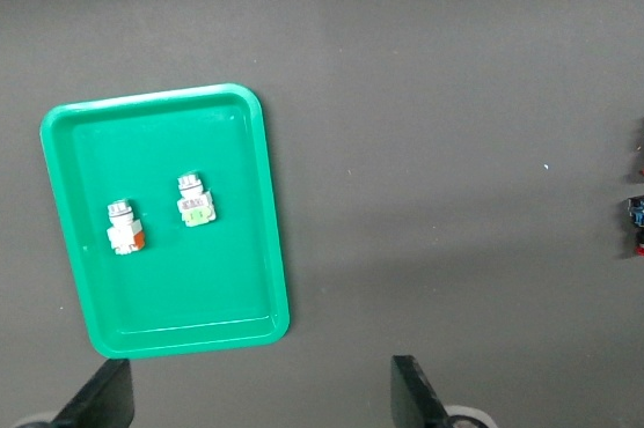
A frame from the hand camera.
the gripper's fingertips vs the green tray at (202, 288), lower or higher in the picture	lower
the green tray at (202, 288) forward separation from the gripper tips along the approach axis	43.0cm
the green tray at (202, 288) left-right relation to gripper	left
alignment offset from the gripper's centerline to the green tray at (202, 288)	11.0cm left and 7.0cm down
